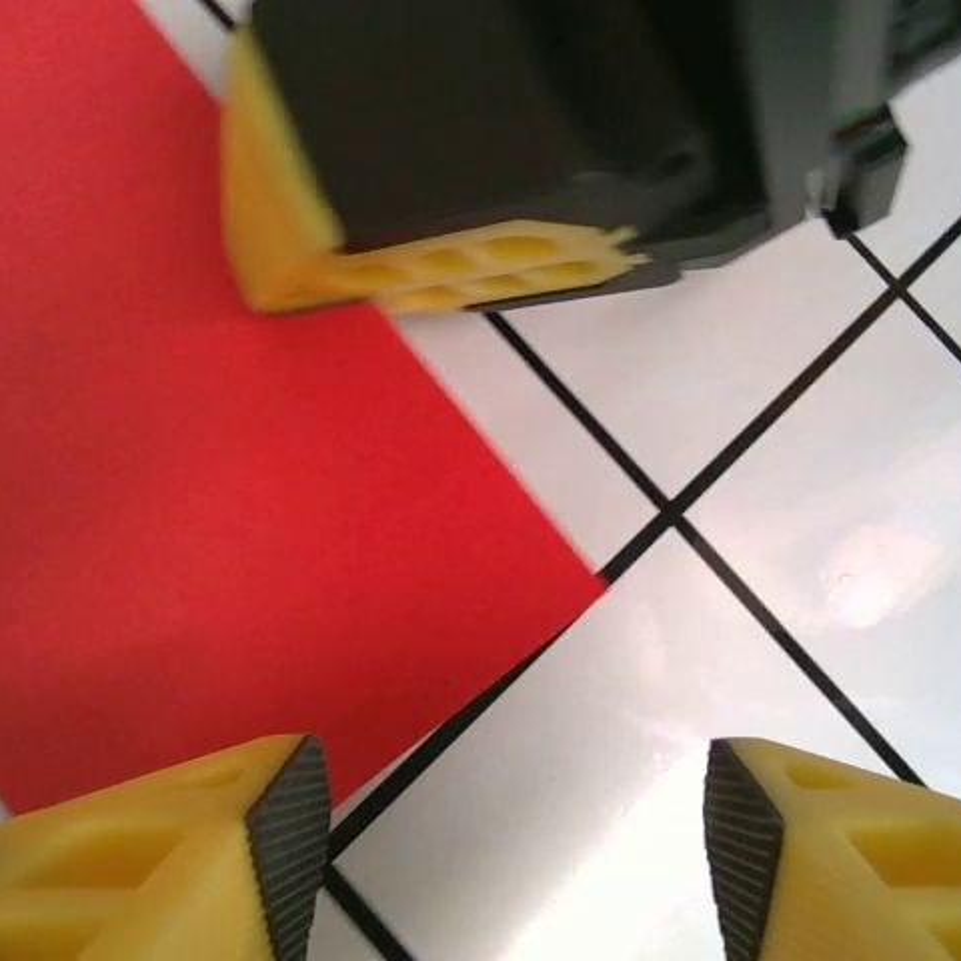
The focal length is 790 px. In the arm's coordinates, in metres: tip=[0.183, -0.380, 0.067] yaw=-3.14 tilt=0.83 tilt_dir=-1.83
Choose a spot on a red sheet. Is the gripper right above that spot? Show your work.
Red sheet: pixel (177, 525)
Going straight down, the gripper lands at: (427, 768)
Error right in the picture ≈ -0.048 m
Error up in the picture ≈ 0.039 m
Picture right, in the arm's axes = (cos(yaw), sin(yaw)) = (cos(-3.14), sin(-3.14)) = (-1.000, -0.002)
Picture up, in the arm's axes = (-sin(yaw), cos(yaw)) = (0.002, -1.000)
Move = error right · picture right + error up · picture up = -0.048 · (-1.000, -0.002) + 0.039 · (0.002, -1.000) = (0.048, -0.039) m
Target = tip + move = (0.183, -0.380) + (0.048, -0.039) = (0.231, -0.419) m
Length of the move = √(0.048² + (-0.039)²) = 0.062 m
Lined up (within 0.02 m)? 0.062 ≥ 0.02, so no
